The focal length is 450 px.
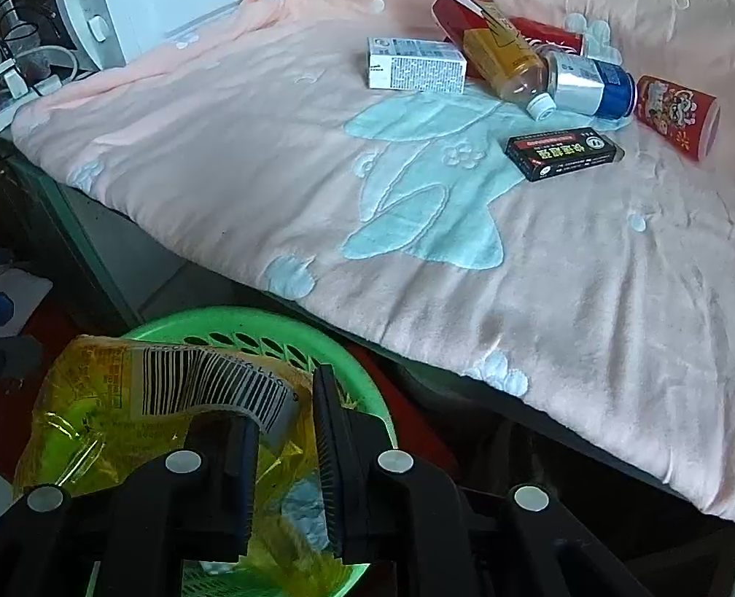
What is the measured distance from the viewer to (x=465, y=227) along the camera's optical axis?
32.6cm

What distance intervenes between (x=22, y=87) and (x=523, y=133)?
681 mm

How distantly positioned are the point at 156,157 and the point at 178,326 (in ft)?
0.538

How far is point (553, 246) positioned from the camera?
12.48 inches

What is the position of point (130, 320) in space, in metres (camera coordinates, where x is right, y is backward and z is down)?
(-0.415, -0.719, 0.044)

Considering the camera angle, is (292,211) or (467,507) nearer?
(467,507)

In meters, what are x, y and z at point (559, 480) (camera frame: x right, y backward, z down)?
(0.284, -0.567, 0.259)

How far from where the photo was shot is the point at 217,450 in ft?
0.266

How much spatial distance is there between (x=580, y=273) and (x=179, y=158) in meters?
0.352

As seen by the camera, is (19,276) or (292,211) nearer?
(292,211)

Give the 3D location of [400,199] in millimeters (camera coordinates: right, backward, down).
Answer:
(27, -350, -77)

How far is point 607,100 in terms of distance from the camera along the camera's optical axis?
0.407 m

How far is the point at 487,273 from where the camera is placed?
29.9 centimetres

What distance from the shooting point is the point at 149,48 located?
49.4 centimetres

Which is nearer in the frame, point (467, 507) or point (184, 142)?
point (467, 507)

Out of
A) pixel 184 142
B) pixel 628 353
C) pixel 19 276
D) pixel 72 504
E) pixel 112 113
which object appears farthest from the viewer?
pixel 19 276

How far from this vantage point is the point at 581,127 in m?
0.390

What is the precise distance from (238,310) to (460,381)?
0.193 meters

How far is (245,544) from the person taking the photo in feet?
0.215

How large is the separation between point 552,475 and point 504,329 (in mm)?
432

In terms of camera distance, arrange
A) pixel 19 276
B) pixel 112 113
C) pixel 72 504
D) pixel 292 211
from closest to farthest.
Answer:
pixel 72 504
pixel 292 211
pixel 112 113
pixel 19 276

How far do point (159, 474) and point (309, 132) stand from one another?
38.0 cm

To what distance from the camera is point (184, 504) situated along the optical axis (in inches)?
2.65
